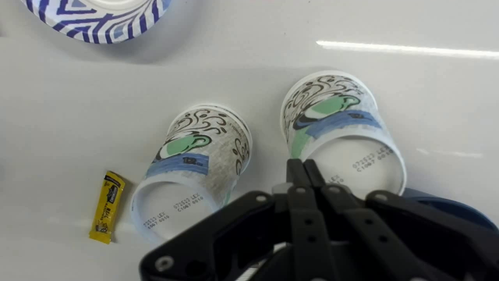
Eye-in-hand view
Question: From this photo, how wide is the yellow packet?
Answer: 1.0in

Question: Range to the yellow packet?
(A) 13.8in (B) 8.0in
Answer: A

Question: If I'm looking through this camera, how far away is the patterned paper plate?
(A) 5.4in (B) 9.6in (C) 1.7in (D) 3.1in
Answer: B

